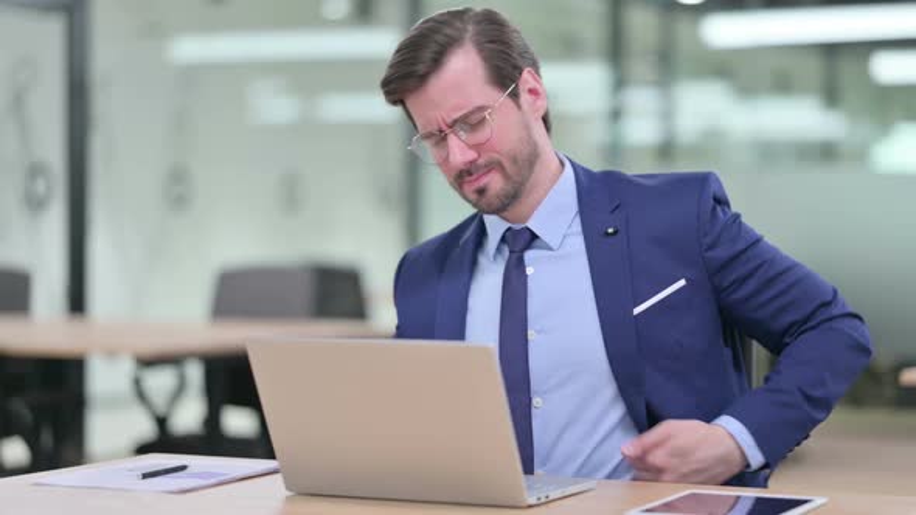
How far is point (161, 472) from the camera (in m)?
3.88
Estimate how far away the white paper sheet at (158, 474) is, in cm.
386.7
